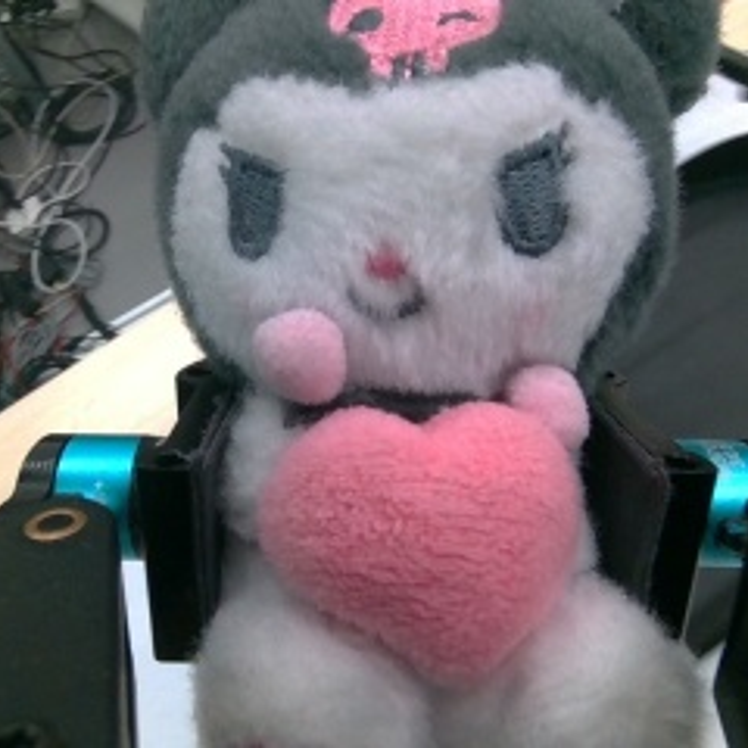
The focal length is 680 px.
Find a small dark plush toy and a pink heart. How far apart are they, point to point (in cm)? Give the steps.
Small dark plush toy: at (422, 172), depth ≈ 5.8 cm
Pink heart: at (422, 518), depth ≈ 5.2 cm
Offset across the image ≈ 2.8 cm
Depth offset = 5.8 - 5.2 = 0.6 cm
Distance = √(offset across the image² + depth offset²) = √(2.8² + 0.6²) = 2.9 cm
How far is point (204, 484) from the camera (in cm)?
7.5
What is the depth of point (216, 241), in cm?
6.5
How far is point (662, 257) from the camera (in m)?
0.066
